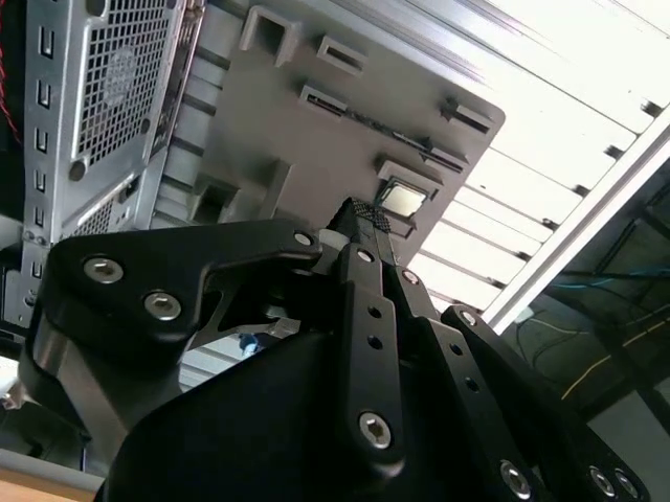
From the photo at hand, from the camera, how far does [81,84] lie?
0.18 metres

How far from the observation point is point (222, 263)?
89 mm

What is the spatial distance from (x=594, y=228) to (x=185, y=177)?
383 millimetres

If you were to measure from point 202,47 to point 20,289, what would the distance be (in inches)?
8.44

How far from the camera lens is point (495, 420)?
7.6 centimetres

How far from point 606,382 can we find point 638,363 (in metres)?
0.41

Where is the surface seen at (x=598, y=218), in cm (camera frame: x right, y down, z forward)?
(24.6, -2.9, 38.1)

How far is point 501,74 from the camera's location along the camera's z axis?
321 mm

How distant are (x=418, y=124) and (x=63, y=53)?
0.25 m

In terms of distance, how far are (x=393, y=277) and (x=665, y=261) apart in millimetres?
1590

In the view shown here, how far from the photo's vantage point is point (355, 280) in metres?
0.11

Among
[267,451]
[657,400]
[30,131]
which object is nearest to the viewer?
[267,451]

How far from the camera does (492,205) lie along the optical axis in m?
0.38

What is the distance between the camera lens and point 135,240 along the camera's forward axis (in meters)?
0.08

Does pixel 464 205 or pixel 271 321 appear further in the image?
pixel 464 205

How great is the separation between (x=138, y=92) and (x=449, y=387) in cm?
25.1

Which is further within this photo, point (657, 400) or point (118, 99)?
point (657, 400)

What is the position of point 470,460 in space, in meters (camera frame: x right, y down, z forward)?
(0.022, 0.034, 0.067)

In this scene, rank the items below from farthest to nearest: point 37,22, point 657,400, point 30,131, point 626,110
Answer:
point 657,400 → point 626,110 → point 30,131 → point 37,22

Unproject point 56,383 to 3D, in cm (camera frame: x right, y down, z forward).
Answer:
(-5.3, 2.6, 7.8)

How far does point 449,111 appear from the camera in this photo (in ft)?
1.04

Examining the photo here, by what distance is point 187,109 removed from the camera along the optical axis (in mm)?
347

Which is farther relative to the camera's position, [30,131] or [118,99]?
[118,99]
